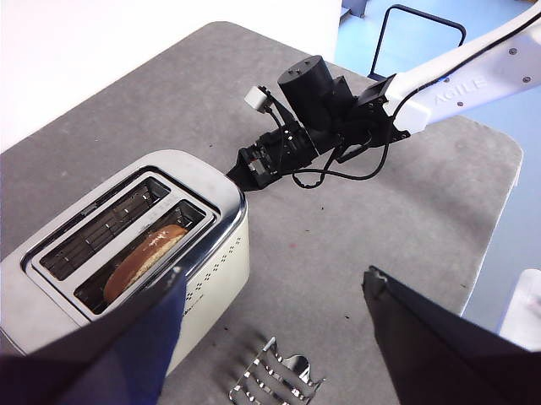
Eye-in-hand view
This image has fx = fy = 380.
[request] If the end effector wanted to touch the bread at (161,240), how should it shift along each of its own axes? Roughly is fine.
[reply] Left 0.12 m, down 0.10 m, forward 0.24 m.
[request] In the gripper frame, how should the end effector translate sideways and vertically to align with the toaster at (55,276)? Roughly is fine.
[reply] Left 0.21 m, down 0.12 m.
